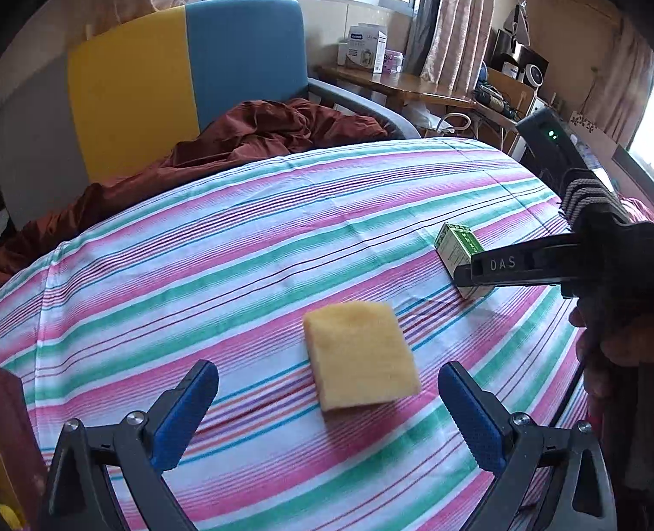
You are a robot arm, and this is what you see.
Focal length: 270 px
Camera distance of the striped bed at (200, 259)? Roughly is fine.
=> 22 centimetres
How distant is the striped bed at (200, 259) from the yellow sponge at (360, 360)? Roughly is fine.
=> 16 centimetres
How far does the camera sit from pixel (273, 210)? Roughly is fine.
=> 27 centimetres
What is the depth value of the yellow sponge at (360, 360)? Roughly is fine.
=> 14 centimetres
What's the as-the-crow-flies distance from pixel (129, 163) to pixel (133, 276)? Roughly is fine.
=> 64 centimetres
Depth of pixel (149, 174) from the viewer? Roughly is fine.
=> 28 centimetres
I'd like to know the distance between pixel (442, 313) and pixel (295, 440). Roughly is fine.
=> 15 centimetres
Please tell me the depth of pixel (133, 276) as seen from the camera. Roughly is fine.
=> 20 centimetres
